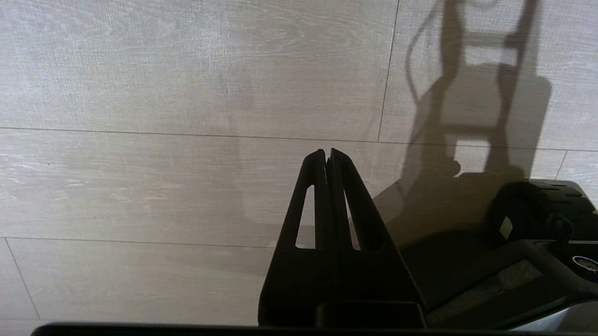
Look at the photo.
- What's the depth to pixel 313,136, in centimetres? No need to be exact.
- Pixel 313,136 sits 44 cm from the camera.
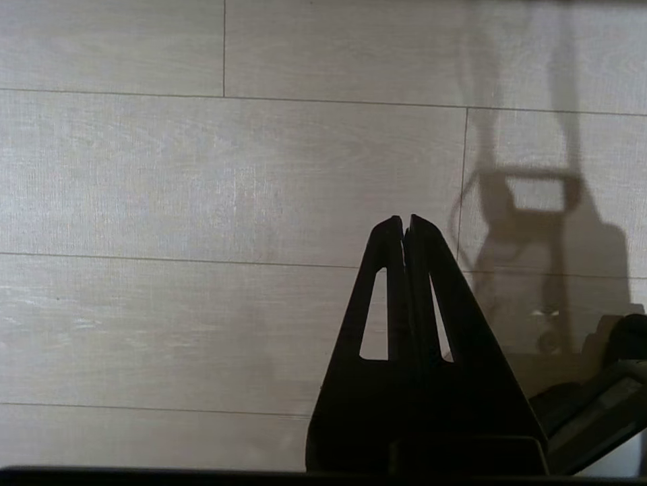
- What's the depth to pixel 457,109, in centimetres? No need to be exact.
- Pixel 457,109 sits 51 cm from the camera.
